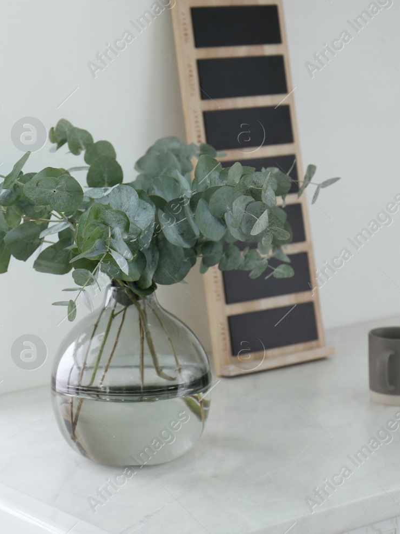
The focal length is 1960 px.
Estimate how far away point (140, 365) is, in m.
1.99
